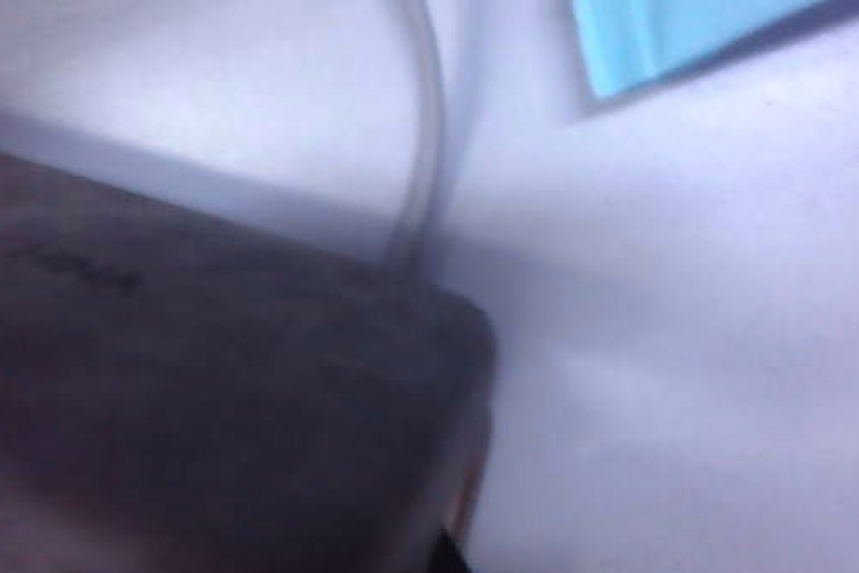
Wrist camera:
The blurred grey case located at (148, 389) right of the gripper? Return a boolean. Answer: false
How should the TCP move vertically in its camera image, up or down, to point straight at the blurred grey case located at (148, 389)? Tell me briefly. Answer: Up, in the camera frame.
